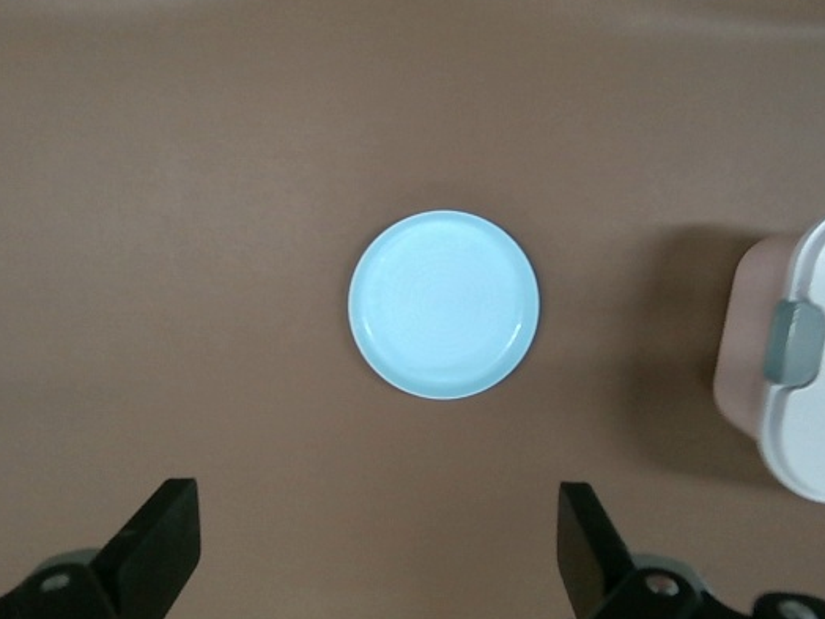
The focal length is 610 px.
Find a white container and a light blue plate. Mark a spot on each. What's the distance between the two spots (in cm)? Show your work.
White container: pixel (814, 372), depth ≈ 46.4 cm
Light blue plate: pixel (444, 298), depth ≈ 61.3 cm
Difference across the image ≈ 28.2 cm
Depth difference = 61.3 - 46.4 = 14.9 cm
Distance = sqrt(difference across the image^2 + depth difference^2) = sqrt(28.2^2 + 14.9^2) = 31.9 cm
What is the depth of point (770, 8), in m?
0.60
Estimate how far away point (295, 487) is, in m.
0.63
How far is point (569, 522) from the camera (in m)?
0.14
